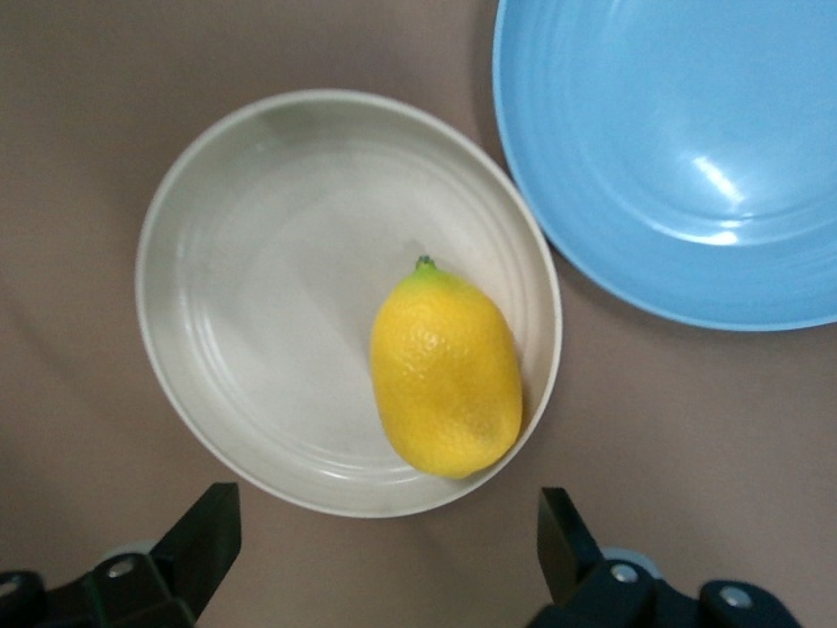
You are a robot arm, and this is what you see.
<question>Estimate the lemon's position minus the fingertip point, component-wise along the camera axes x right, y down, z forward, in centimetres.</question>
<answer>(1.8, -4.7, 2.6)</answer>
